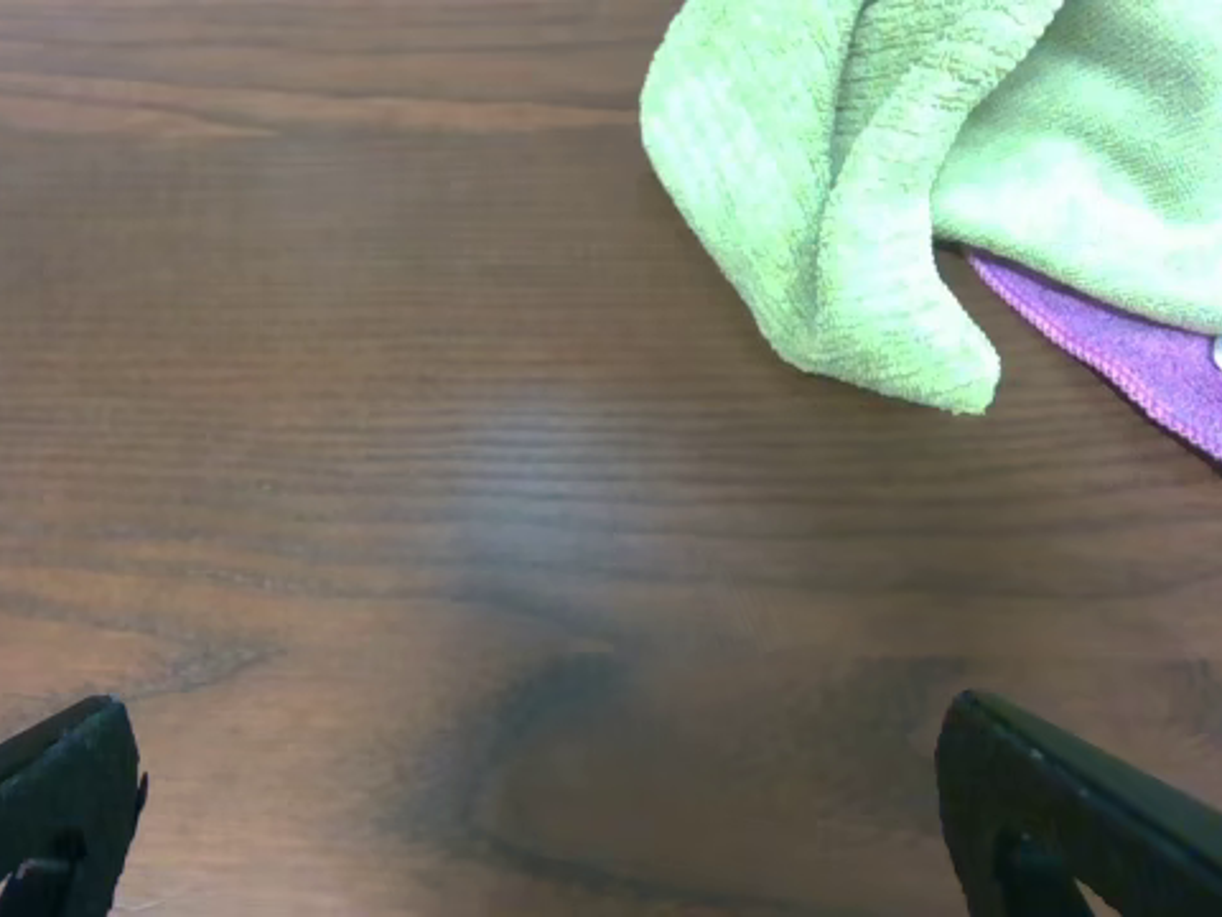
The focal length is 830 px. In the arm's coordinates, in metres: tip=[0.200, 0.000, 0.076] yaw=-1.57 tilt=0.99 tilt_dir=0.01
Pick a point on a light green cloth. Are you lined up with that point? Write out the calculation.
Light green cloth: at (1111, 143)
Going straight down, the gripper lands at: (532, 850)
Gap right in the image ~ 0.159 m
Gap up in the image ~ 0.171 m
Image right, in the arm's axes = (cos(yaw), sin(yaw)) = (cos(-1.57), sin(-1.57)) = (0.001, -1.000)
Image up, in the arm's axes = (-sin(yaw), cos(yaw)) = (1.000, 0.001)
Move = gap right * image right + gap up * image up = 0.159 * (0.001, -1.000) + 0.171 * (1.000, 0.001) = (0.171, -0.159) m
Target = tip + move = (0.200, 0.000) + (0.171, -0.159) = (0.371, -0.159) m
Distance to move = sqrt(0.171**2 + (-0.159)**2) = 0.233 m
Lined up (within 0.02 m)? 0.233 >= 0.02, so no
